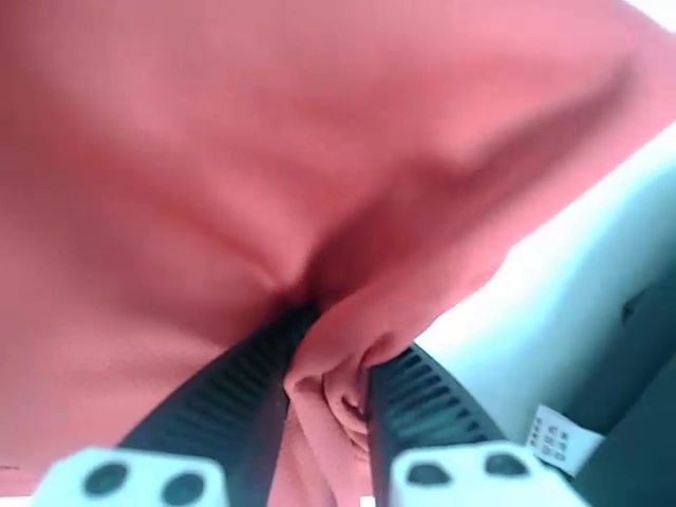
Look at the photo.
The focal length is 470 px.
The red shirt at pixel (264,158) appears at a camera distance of 11 centimeters.
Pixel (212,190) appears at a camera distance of 12 centimeters.
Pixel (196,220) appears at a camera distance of 12 centimeters.
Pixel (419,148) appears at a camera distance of 12 centimeters.
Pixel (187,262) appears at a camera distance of 12 centimeters.
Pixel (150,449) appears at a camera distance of 8 centimeters.
